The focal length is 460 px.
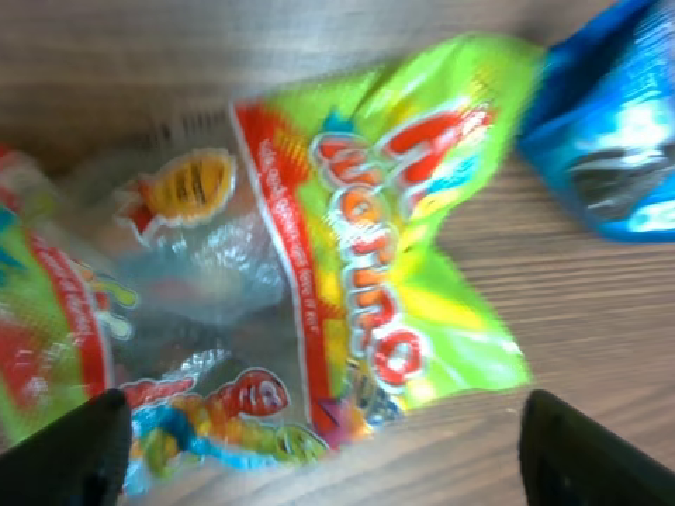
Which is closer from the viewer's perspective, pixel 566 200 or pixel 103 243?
pixel 103 243

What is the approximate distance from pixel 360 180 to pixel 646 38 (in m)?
0.09

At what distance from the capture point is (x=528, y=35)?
155 mm

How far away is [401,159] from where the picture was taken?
119 millimetres

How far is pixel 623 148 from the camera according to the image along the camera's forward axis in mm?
134

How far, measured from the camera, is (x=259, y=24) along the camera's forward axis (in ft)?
0.44

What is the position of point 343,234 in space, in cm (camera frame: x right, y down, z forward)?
(0.1, -0.5, 11.8)

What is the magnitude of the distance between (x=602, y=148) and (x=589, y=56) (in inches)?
1.03

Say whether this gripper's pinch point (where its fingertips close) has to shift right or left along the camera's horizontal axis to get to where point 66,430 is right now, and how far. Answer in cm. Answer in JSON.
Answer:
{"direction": "left", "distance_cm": 4.1}

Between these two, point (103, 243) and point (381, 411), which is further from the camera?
point (381, 411)

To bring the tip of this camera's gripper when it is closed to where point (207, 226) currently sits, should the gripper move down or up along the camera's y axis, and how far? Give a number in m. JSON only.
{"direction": "up", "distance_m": 0.040}

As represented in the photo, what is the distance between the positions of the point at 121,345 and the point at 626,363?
216mm

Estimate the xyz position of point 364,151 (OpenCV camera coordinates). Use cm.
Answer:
(0.7, -2.6, 11.6)

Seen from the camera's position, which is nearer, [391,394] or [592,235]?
[391,394]

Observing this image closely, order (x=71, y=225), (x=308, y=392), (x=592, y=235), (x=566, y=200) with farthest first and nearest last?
1. (x=592, y=235)
2. (x=566, y=200)
3. (x=308, y=392)
4. (x=71, y=225)

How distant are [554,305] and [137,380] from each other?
0.536 feet

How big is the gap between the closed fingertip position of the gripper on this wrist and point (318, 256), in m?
0.04

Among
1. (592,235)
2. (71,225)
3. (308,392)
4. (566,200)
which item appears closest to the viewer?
(71,225)

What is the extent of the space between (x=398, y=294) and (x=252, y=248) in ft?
0.16

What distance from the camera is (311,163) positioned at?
112mm

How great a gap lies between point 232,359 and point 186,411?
2.3 cm

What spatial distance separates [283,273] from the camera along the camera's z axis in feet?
0.39

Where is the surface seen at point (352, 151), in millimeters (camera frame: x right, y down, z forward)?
(4, -26, 115)

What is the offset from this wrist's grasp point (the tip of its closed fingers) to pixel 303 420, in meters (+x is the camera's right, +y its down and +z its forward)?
(-0.006, 0.016, 0.041)

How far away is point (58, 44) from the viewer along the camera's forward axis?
12.3 cm

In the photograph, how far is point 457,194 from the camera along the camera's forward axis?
0.14 m

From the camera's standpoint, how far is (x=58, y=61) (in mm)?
124
